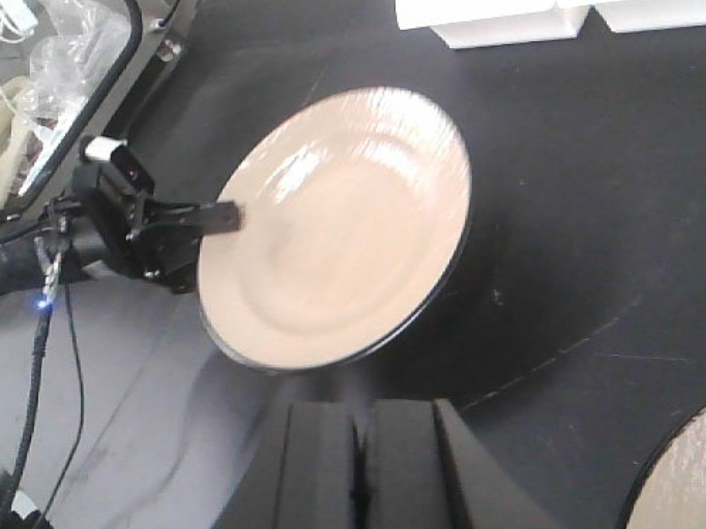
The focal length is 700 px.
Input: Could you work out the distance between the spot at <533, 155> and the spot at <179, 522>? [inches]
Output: 14.8in
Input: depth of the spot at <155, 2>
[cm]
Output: 96.5cm
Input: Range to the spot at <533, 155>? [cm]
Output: 51.5cm
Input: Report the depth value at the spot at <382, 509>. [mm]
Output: 89mm
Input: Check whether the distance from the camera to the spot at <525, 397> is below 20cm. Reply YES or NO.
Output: NO
